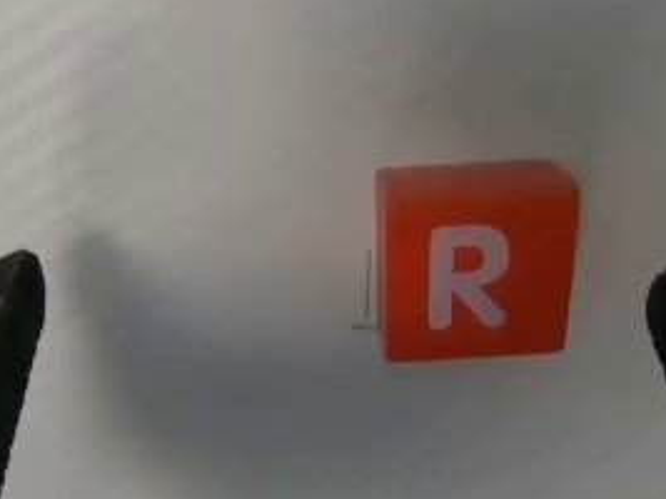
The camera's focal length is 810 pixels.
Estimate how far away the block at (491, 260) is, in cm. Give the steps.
Real span ~ 3.0 cm
Edge pixels: (377, 260), (572, 260)
Span in pixels = 572 - 377 = 195 px
Distance = focal length * real span / span in pixels = 810 * 3.0 / 195 = 12.5 cm
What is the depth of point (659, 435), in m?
0.16
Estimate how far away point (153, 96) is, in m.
0.13
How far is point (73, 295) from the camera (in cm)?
14.3
